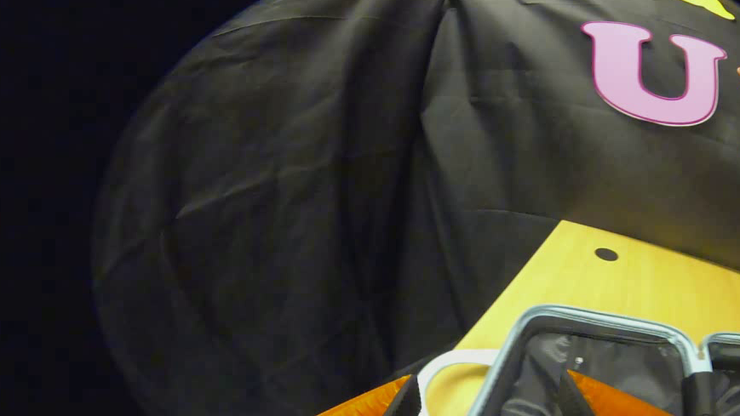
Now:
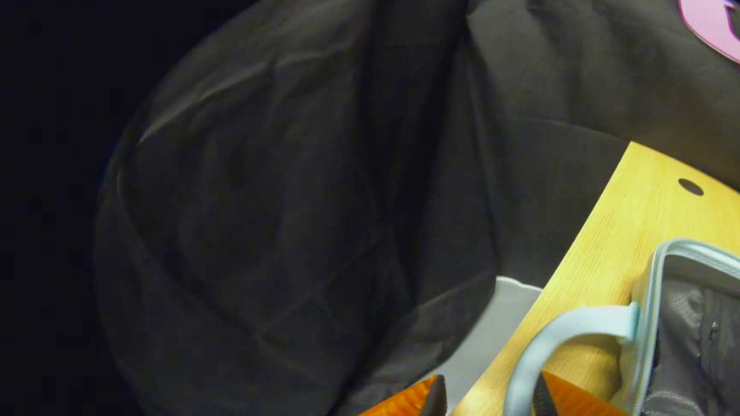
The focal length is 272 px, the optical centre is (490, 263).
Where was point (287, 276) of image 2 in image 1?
[290, 336]
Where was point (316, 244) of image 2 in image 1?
[312, 314]
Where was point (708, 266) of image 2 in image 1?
[572, 320]
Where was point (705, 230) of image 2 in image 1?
[607, 290]
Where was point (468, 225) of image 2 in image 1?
[434, 300]
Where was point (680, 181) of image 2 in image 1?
[597, 251]
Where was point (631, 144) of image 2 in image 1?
[561, 223]
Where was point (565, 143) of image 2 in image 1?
[507, 228]
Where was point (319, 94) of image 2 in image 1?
[312, 201]
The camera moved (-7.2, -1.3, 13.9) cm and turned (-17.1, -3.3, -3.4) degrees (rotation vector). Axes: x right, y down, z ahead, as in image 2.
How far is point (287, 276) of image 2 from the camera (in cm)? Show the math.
Same point in image 1: (290, 336)
Lens distortion: too large to triangulate
Depth ~ 33.4 cm
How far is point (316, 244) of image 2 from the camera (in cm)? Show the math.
Same point in image 1: (312, 314)
Lens distortion: too large to triangulate
Depth ~ 36.5 cm
